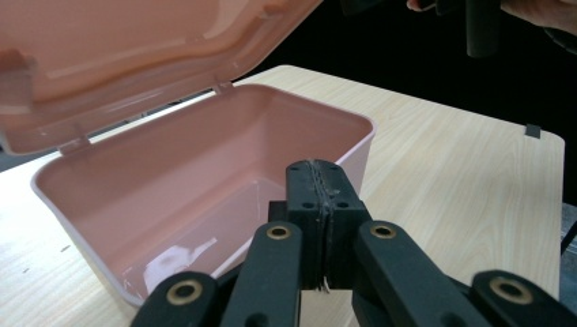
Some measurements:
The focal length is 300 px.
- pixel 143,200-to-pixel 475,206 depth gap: 87 millimetres
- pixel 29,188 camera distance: 365 millimetres
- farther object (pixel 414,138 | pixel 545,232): pixel 414,138
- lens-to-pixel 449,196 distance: 371 millimetres
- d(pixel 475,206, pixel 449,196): 30 millimetres
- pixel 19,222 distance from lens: 320 millimetres
